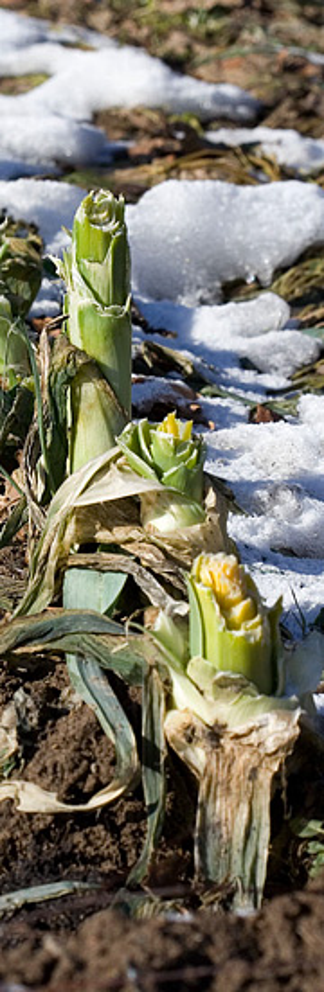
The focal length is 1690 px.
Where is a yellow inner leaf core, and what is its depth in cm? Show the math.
Location: (229, 590)
Endpoints: (211, 556), (249, 624)
Apparent size = √((249 - 211)² + (624 - 556)²) = 78 px
True size ≈ 3.5 cm
Depth = focal length · true size / apparent size = 1690 · 3.5 / 78 = 75.8 cm
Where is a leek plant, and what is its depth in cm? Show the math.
Location: (98, 324)
Endpoints: (94, 457), (101, 191)
Apparent size = √((101 - 94)² + (457 - 191)²) = 266 px
True size ≈ 14.0 cm
Depth = focal length · true size / apparent size = 1690 · 14.0 / 266 = 88.9 cm
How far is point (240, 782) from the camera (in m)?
0.754
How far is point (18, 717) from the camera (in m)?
0.815
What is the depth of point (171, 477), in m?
0.842
